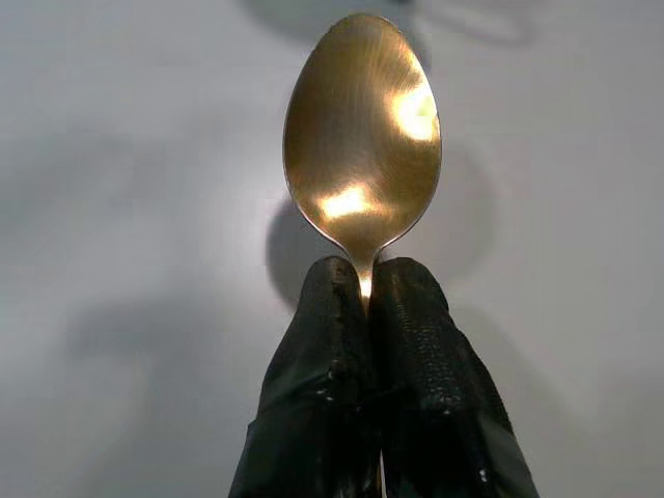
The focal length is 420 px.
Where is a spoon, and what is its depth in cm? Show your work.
Location: (363, 129)
Edges: (288, 114), (431, 197)
Size in pixels = √((431 − 288)² + (197 − 114)²) = 165 px
Physical size ≈ 4.3 cm
Depth = focal length × physical size / size in pixels = 420 × 4.3 / 165 = 10.9 cm
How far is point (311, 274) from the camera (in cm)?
9.9
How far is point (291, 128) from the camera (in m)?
0.108
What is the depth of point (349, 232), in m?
0.111
